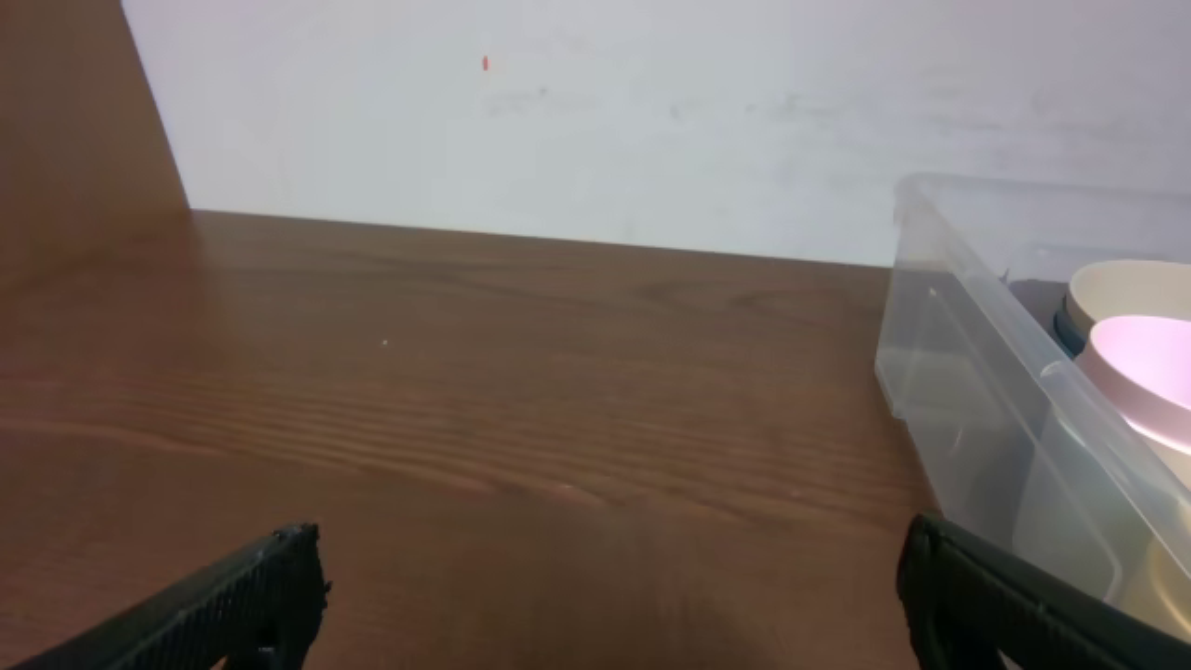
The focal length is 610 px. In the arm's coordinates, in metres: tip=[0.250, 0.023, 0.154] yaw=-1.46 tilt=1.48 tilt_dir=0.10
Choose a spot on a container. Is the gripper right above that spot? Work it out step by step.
Container: pixel (1052, 482)
Where the gripper would land: below the picture
Offset right in the picture ≈ 0.168 m
Offset up in the picture ≈ 0.094 m
Picture right, in the arm's axes = (cos(yaw), sin(yaw)) = (cos(-1.46), sin(-1.46)) = (0.111, -0.994)
Picture up, in the arm's axes = (-sin(yaw), cos(yaw)) = (0.994, 0.111)
Move = offset right · picture right + offset up · picture up = 0.168 · (0.111, -0.994) + 0.094 · (0.994, 0.111) = (0.112, -0.157) m
Target = tip + move = (0.250, 0.023) + (0.112, -0.157) = (0.362, -0.134) m
Distance to move = √(0.112² + (-0.157)²) = 0.193 m
Lined up (within 0.02 m)? 0.193 ≥ 0.02, so no
